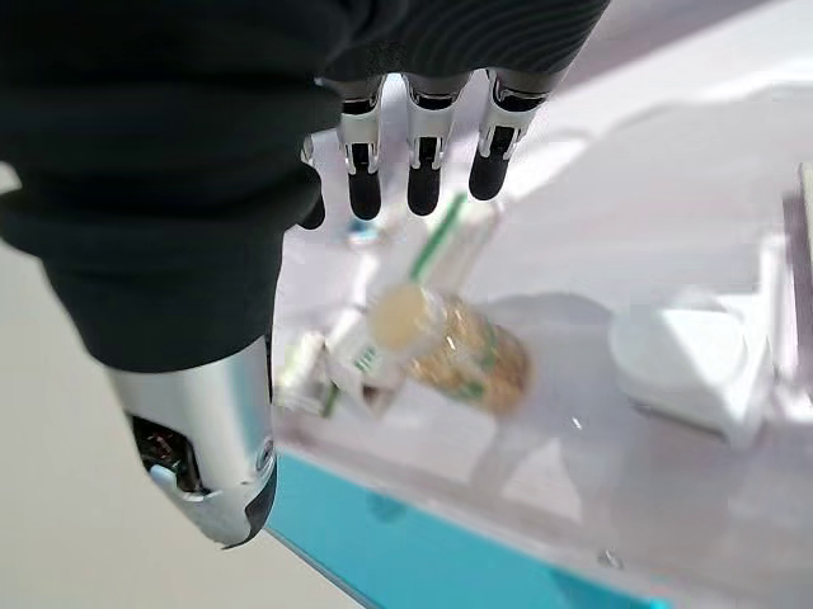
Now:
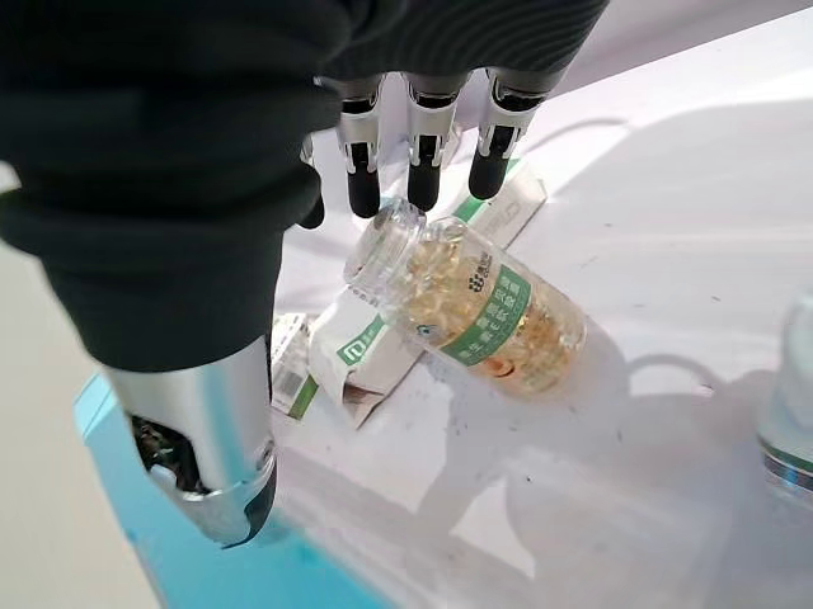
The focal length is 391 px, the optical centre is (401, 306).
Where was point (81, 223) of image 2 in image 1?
on the gripper
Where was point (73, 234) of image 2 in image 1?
on the gripper
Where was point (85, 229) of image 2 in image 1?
on the gripper
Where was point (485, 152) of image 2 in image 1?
on the gripper
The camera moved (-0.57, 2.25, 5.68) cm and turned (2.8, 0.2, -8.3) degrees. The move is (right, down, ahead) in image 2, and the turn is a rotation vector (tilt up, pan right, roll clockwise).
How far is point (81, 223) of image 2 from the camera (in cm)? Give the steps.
Same point in image 1: it moves with the camera, so can't triangulate
Depth by eye ≈ 4.5 cm
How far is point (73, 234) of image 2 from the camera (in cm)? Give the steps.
Same point in image 1: it moves with the camera, so can't triangulate
Depth by eye ≈ 4.5 cm
